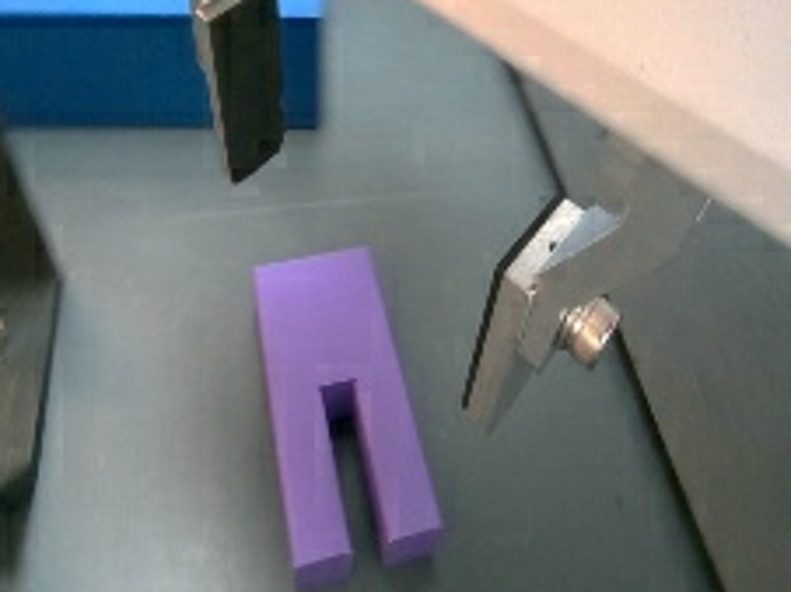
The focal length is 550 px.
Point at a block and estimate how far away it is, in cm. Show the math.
Pixel: (330, 352)
Edge pixels: (273, 429), (407, 404)
Span in pixels = √((407 - 273)² + (429 - 404)²) = 136 px
Real span ≈ 5.1 cm
Distance from the camera = focal length · real span / span in pixels = 550 · 5.1 / 136 = 20.6 cm
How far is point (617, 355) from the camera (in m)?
0.244
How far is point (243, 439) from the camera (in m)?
0.221
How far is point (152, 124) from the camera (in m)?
0.300
